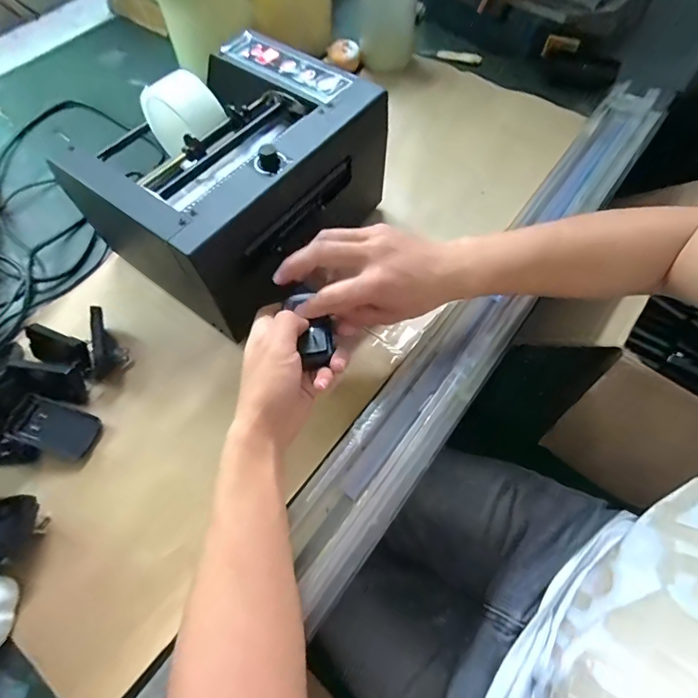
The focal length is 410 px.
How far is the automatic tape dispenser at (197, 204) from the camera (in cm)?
44.4
